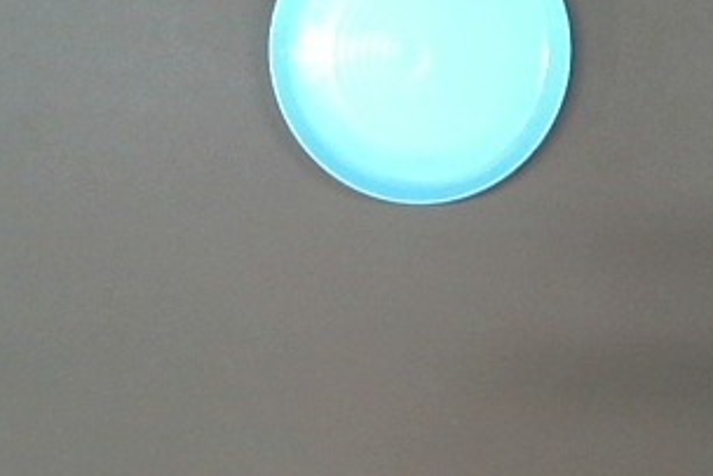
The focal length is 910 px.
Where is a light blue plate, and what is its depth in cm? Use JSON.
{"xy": [418, 22], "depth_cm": 56.8}
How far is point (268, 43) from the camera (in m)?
0.577
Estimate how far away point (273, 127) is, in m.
0.585
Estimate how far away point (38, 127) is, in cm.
58.9
